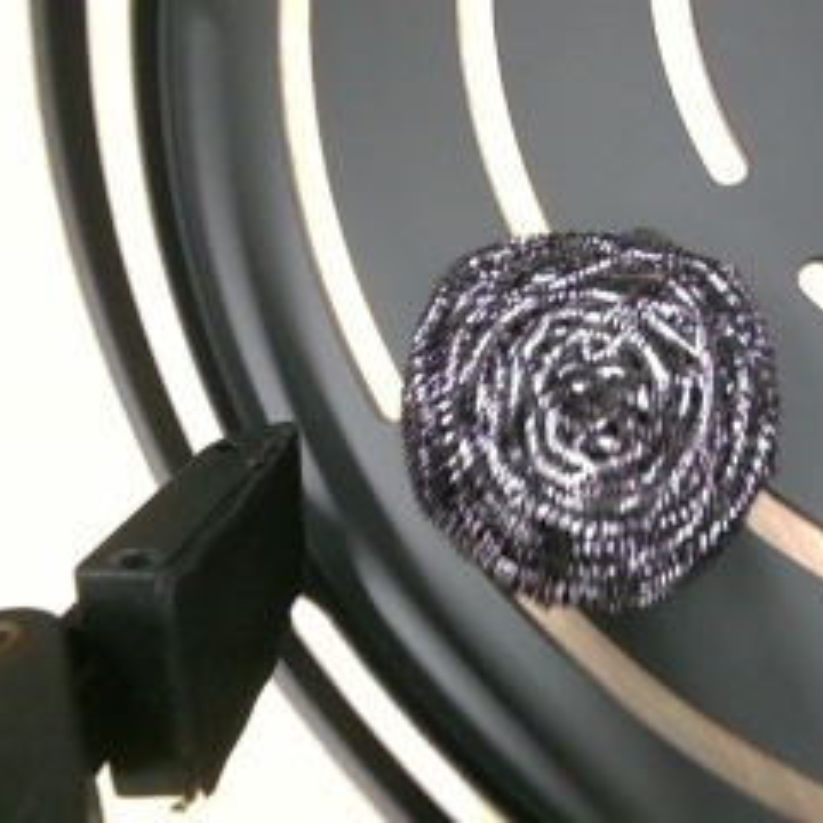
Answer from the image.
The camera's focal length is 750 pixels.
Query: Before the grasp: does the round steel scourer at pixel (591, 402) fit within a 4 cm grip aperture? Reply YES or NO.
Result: NO
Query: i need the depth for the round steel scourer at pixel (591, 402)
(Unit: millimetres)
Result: roughly 106 mm
